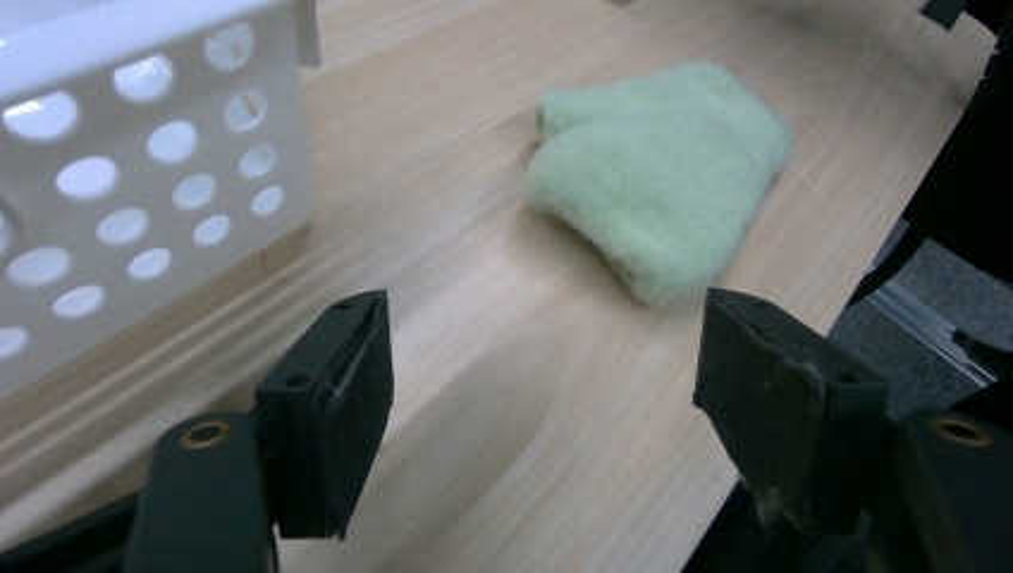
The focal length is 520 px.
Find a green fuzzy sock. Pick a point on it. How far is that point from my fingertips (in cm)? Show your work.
Where the fingertips would meet: at (550, 321), depth ≈ 11.4 cm
Green fuzzy sock: at (660, 161), depth ≈ 16.3 cm
Forward = object depth - fingertip depth = 16.3 - 11.4 = 4.9 cm
Right of the fingertips ≈ 3.9 cm
Down from the fingertips ≈ -4.7 cm
Total distance = √(forward² + right² + down²) = √(4.9² + 3.9² + (-4.7)²) = 7.8 cm
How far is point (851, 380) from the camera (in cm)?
6.6
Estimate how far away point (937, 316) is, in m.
1.20
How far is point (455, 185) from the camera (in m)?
0.17
